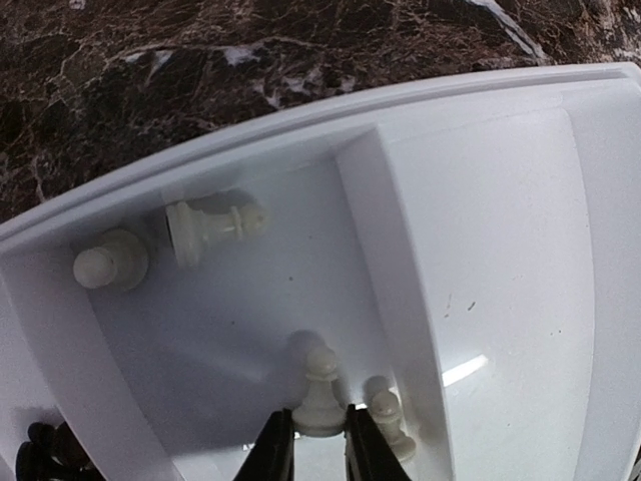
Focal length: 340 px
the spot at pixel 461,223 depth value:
0.10m.
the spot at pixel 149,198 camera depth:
0.06m.
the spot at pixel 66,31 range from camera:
0.07m.
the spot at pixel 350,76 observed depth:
0.09m.
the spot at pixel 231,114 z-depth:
0.09m.
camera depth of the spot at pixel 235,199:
0.08m.
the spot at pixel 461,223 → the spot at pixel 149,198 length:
0.09m.
